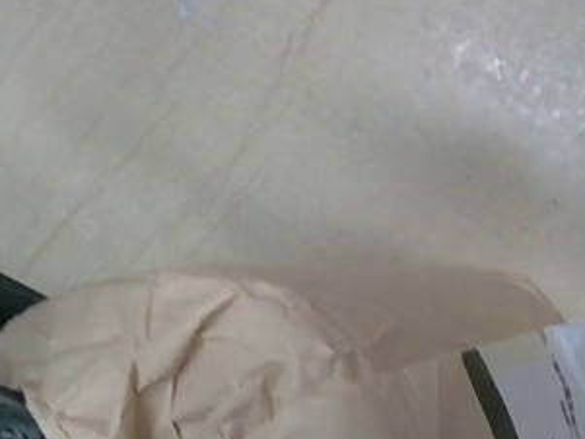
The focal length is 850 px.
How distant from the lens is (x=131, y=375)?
0.15 m

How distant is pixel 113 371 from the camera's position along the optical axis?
152 mm

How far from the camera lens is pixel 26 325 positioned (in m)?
0.17

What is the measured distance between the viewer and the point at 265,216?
0.28 meters

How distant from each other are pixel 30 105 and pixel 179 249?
0.09 metres

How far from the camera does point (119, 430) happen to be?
0.15 metres

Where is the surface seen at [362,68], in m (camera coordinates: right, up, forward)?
(0.022, 0.046, 0.262)

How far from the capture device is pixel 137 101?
0.31 metres

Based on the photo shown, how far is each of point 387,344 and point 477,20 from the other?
0.13m

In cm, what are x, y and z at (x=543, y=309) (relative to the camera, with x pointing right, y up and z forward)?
(6.8, -2.4, 22.1)

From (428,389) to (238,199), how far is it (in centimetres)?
15.3

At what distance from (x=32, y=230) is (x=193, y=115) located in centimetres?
8.4

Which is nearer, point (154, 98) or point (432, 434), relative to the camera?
point (432, 434)

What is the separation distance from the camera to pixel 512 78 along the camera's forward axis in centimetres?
23.4

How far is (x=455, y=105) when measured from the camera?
24.3 cm

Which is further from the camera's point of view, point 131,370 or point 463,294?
point 463,294

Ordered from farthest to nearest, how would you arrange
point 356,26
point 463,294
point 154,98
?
point 154,98
point 356,26
point 463,294

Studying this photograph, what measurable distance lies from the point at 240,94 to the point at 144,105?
0.134 ft

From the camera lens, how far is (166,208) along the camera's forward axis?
0.30m

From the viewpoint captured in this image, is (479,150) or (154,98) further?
(154,98)

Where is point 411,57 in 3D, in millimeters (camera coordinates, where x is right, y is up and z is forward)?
(36, 48, 252)

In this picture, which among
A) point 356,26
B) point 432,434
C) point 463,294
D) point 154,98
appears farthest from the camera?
point 154,98

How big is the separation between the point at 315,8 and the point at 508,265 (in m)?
0.10
